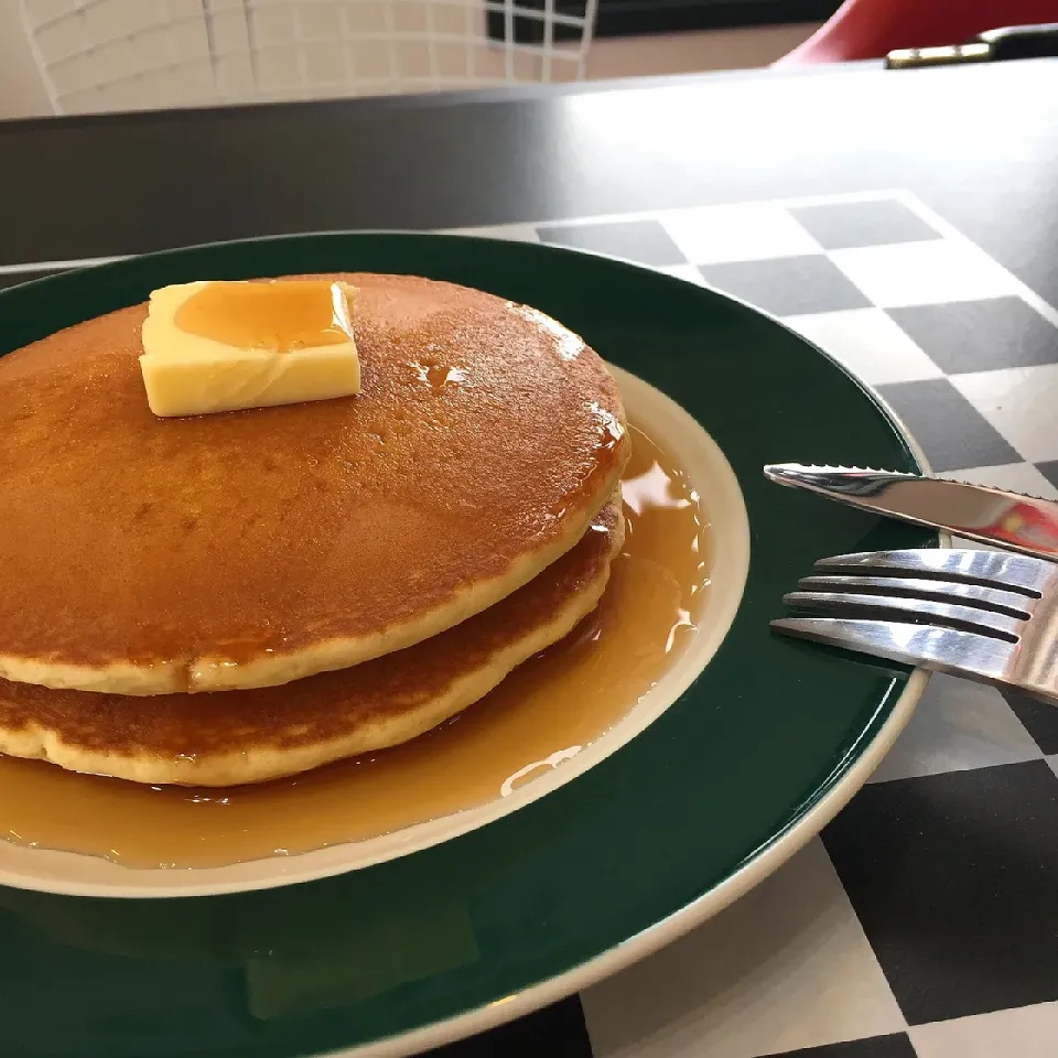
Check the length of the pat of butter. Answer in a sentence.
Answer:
It comes to about 4.2 centimetres.
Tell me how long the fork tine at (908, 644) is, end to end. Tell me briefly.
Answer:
4.2 centimetres or so.
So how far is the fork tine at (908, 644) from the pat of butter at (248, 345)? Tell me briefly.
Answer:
Looks like 13.8 centimetres.
